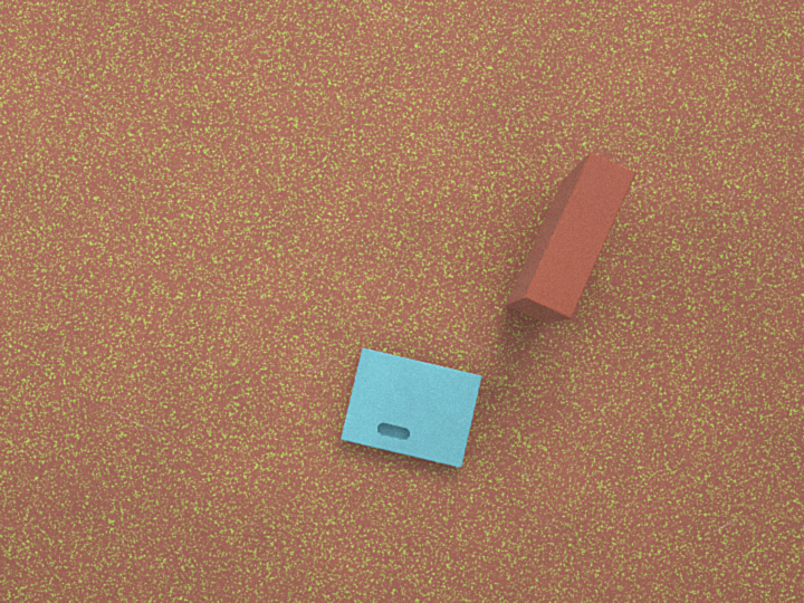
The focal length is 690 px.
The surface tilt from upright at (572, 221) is 90 degrees.
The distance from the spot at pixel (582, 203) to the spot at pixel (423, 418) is 6.7 inches.
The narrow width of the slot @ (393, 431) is 0.3 inches.
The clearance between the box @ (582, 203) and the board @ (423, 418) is 2.0 inches.
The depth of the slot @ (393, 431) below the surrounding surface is 0.2 inches.
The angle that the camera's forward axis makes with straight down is 4 degrees.
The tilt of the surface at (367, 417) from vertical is 90 degrees.
